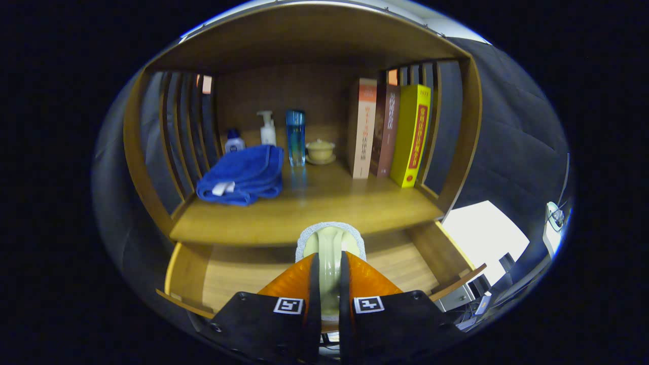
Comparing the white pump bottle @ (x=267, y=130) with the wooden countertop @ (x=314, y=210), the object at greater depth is the white pump bottle.
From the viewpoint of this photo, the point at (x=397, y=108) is 35.8 cm away.
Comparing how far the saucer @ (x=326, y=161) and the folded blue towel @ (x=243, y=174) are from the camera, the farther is the saucer.
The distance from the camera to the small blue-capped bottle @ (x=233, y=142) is 46.3 cm.
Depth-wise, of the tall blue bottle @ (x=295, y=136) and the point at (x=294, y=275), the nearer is the point at (x=294, y=275).
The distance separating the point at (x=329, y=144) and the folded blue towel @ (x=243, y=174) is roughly 29.8 cm.
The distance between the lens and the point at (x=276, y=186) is 35.5 cm.
